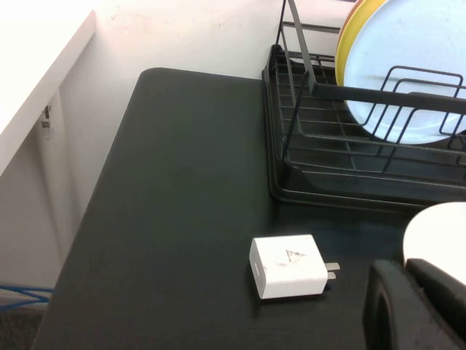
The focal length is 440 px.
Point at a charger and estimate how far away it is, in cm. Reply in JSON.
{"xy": [288, 266], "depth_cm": 35.8}
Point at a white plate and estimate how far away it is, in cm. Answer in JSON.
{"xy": [413, 33], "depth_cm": 46.8}
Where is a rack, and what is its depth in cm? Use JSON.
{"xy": [325, 162], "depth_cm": 50.1}
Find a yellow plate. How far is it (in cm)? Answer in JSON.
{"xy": [362, 10], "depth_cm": 48.1}
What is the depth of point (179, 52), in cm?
69.5
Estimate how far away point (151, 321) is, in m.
0.339
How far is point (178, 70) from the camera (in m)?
0.671
